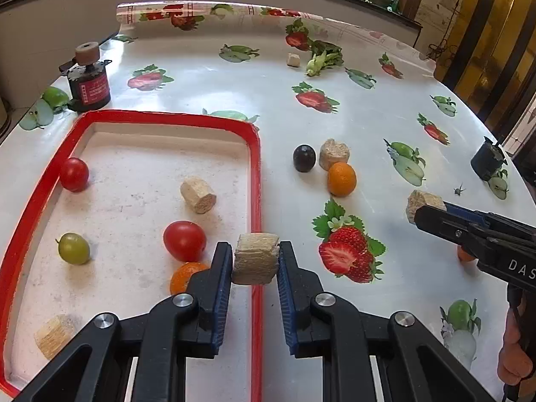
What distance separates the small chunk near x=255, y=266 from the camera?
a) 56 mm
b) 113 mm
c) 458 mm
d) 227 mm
b
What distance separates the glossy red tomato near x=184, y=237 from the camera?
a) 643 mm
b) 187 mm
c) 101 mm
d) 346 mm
b
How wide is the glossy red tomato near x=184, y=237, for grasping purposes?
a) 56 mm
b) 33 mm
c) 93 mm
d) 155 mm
b
